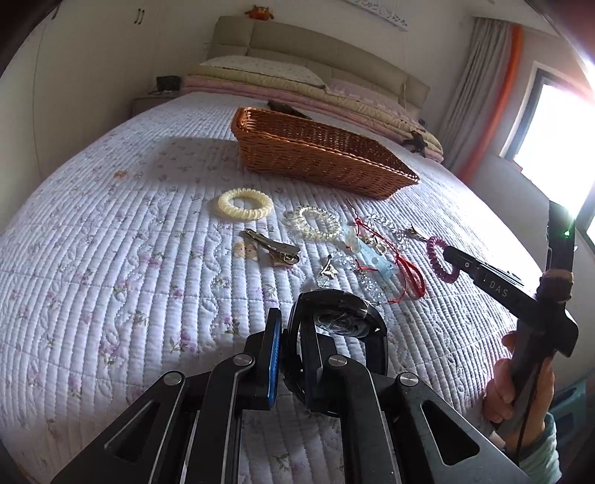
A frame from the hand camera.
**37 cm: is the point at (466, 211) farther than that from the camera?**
Yes

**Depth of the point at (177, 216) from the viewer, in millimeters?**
It's 194 mm away.

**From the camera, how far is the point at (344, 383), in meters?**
I'd estimate 0.063 m.

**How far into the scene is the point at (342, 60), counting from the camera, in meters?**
That's 1.275 m.

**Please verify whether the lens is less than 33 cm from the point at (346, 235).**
Yes

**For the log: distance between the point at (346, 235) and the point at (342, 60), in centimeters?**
I get 183.2 cm.

